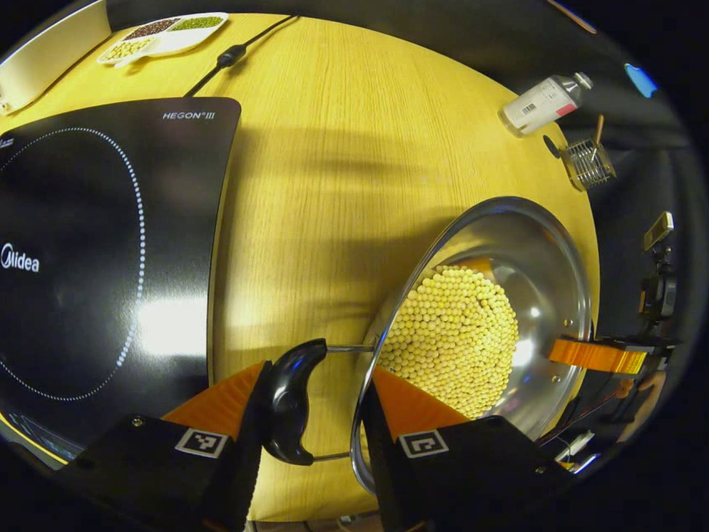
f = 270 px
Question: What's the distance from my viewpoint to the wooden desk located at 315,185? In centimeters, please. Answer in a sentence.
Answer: The estimated depth of the wooden desk located at 315,185 from the camera is 18.4cm.

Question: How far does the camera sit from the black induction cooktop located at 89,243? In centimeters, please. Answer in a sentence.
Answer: The black induction cooktop located at 89,243 lies at roughly 8.7cm from the camera.

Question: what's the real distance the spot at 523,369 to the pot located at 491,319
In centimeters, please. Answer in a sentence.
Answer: The segment joining the spot at 523,369 and the pot located at 491,319 has a length of 8.9cm.

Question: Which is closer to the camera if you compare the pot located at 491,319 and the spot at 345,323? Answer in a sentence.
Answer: Weighing the pot located at 491,319 against the spot at 345,323 for camera distance, the nearer is the spot at 345,323.

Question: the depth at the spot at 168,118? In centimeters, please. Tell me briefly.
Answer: The camera is separated from the spot at 168,118 by 10.6cm.

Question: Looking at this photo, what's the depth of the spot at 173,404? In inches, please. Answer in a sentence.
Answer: In camera coordinates, the spot at 173,404 has a depth of 3.9in.

